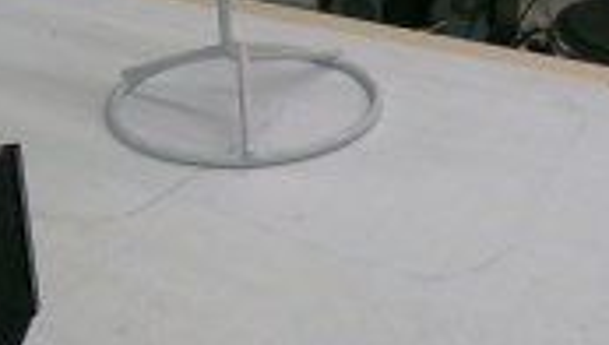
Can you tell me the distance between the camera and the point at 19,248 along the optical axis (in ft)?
0.309

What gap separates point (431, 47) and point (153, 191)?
249mm

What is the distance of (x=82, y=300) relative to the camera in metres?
0.259

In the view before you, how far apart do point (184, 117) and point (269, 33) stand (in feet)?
0.405

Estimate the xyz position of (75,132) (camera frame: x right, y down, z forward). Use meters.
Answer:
(-0.112, -0.020, 0.367)

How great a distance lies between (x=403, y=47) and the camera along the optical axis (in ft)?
1.492

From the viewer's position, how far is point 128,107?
15.27 inches

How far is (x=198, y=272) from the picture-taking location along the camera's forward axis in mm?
272

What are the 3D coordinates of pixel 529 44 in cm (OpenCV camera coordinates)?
(61.6, -35.4, 212.4)

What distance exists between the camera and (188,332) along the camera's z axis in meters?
0.246

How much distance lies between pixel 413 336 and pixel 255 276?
60mm

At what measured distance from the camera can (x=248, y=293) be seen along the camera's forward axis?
0.262m

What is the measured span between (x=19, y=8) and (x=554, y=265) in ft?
1.358

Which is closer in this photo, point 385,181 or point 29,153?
point 385,181

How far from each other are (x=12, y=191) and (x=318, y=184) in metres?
0.234

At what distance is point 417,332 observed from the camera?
24.7 cm

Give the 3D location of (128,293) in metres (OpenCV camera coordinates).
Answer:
(-0.061, 0.042, 0.261)

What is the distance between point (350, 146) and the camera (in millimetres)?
352

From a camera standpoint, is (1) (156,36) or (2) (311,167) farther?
(1) (156,36)

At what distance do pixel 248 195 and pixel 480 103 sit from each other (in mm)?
141

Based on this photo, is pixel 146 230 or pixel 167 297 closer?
pixel 167 297

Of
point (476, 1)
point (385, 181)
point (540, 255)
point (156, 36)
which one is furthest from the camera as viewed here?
point (476, 1)

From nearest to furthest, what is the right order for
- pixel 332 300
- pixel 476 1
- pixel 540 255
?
pixel 332 300
pixel 540 255
pixel 476 1
